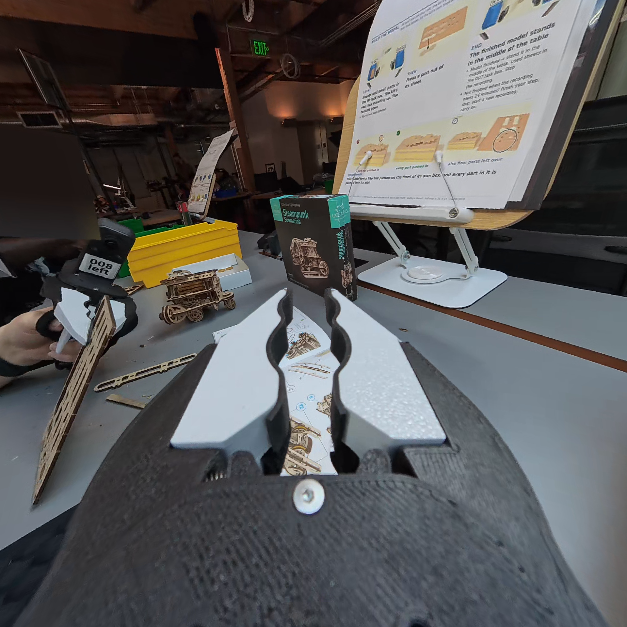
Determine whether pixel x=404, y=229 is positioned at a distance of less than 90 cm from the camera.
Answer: no
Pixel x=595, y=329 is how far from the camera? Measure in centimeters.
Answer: 30.8 cm
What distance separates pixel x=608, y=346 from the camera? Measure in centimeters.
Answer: 28.3 cm
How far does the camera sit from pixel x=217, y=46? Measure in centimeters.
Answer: 427.4 cm
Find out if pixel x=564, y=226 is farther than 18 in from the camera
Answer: yes
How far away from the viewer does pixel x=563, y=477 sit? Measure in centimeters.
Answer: 18.3 cm
